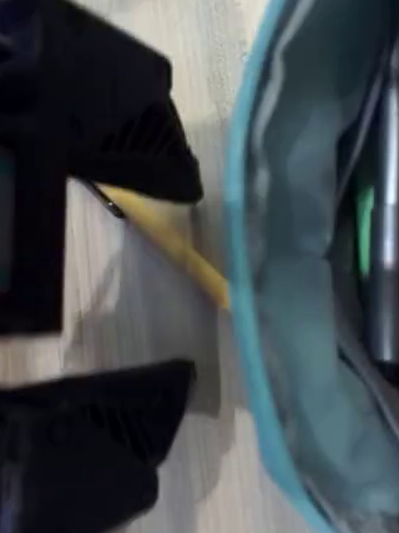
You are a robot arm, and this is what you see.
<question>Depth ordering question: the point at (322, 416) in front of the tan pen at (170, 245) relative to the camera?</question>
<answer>Yes.</answer>
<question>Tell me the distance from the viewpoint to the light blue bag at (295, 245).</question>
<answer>0.115m.</answer>
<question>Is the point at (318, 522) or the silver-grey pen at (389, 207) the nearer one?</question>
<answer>The point at (318, 522).</answer>
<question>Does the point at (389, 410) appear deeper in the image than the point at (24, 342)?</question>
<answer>No.</answer>
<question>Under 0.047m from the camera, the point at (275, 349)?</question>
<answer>No.</answer>
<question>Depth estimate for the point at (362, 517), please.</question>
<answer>0.101m.</answer>
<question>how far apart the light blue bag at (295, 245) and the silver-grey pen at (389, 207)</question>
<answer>0.038m.</answer>
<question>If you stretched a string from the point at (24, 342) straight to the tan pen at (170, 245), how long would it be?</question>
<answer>0.109m.</answer>
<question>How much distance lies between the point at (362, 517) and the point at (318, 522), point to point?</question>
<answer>0.013m.</answer>
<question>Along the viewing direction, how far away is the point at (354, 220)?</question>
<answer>0.145m.</answer>
